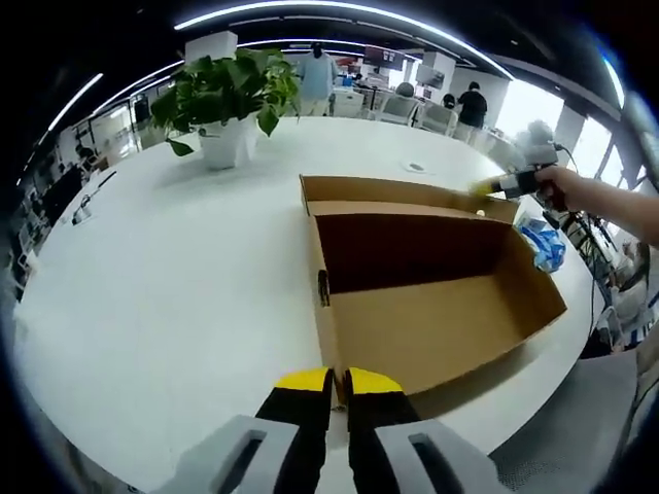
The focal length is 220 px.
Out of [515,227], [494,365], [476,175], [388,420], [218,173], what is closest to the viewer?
[388,420]

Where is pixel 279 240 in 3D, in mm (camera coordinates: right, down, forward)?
(-83, -38, 290)

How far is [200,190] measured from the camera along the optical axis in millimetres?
361

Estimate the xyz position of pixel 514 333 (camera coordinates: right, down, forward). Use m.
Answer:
(0.248, 0.093, 0.225)

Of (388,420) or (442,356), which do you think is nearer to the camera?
(388,420)

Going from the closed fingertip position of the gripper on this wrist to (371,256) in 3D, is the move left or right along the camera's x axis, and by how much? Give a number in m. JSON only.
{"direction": "right", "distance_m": 0.036}

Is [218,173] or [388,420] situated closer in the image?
[388,420]

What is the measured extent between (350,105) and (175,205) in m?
2.883

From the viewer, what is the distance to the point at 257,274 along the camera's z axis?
25.0 centimetres

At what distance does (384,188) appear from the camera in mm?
330

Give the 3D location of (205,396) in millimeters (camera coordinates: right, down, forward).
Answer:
(-129, 123, 152)

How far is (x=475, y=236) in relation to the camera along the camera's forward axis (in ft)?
0.775

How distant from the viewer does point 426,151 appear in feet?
2.135

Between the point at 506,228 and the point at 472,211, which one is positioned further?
the point at 472,211

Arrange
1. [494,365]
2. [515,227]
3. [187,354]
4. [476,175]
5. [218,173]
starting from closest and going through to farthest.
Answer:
[187,354], [494,365], [515,227], [218,173], [476,175]

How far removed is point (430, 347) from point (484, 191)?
0.868ft

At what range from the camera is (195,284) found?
229 mm

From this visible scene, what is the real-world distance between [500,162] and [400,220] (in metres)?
4.743

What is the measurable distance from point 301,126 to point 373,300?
2.464 ft

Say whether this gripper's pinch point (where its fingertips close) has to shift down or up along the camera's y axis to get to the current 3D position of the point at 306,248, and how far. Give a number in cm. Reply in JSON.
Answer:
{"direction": "up", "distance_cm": 7.7}

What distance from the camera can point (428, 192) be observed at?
35.2cm

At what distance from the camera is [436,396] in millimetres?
172

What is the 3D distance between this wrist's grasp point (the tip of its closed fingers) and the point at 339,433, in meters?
0.099

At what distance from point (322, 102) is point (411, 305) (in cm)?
277.2

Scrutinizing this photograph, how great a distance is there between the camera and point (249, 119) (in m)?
0.360

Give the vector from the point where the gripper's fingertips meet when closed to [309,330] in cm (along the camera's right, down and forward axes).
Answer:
(-2.8, 1.3, 8.9)

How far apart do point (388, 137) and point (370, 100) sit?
99.77 inches
